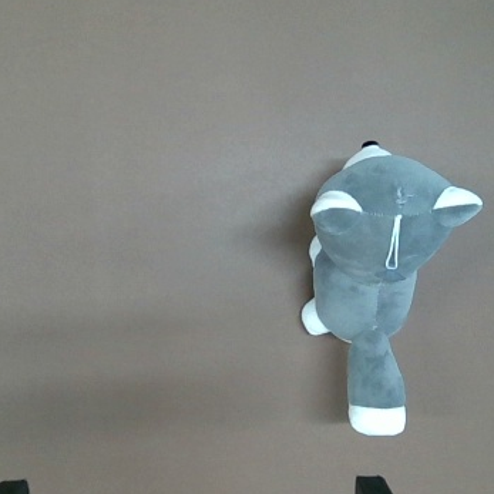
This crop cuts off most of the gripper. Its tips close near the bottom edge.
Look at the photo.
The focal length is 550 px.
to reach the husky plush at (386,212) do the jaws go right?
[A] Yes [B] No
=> A
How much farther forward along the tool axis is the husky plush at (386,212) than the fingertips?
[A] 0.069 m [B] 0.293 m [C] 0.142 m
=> B
